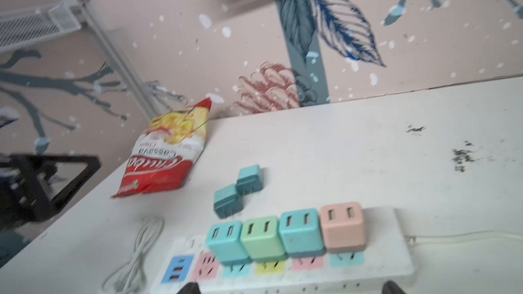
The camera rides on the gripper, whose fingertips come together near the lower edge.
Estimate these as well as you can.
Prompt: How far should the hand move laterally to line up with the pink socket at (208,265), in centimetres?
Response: Left by 10 centimetres.

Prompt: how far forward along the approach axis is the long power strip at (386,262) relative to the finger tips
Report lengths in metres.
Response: 0.09 metres.

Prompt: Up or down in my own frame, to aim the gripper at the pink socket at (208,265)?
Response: Down.

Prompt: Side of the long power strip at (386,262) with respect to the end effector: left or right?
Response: Right.

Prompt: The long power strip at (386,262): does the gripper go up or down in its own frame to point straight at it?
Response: Down.

